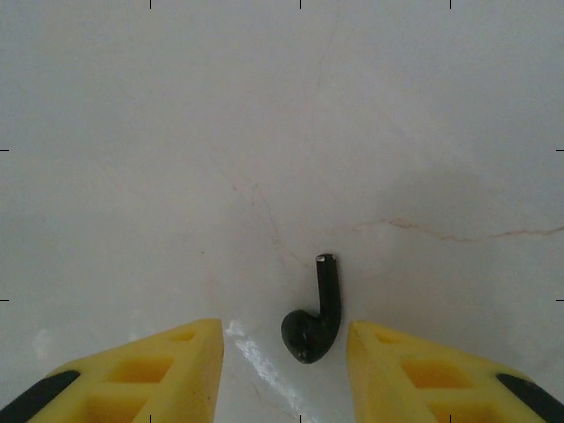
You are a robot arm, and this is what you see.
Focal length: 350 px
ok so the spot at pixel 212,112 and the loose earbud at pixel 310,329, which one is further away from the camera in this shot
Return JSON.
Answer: {"value": "spot at pixel 212,112"}
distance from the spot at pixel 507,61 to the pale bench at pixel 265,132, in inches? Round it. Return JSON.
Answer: {"value_in": 3}
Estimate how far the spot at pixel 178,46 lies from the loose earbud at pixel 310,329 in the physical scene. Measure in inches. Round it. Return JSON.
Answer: {"value_in": 4}
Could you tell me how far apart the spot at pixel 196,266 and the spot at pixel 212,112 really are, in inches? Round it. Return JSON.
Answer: {"value_in": 2}
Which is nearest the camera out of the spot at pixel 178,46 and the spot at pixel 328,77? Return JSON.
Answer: {"value": "spot at pixel 328,77"}
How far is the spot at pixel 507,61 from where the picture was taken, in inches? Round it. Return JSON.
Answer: {"value_in": 4}
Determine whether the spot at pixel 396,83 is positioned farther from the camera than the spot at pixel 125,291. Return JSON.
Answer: {"value": false}
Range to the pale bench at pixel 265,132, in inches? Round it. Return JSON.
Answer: {"value_in": 5}
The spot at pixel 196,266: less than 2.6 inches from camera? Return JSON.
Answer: {"value": false}
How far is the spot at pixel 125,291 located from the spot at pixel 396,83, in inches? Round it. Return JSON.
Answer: {"value_in": 5}
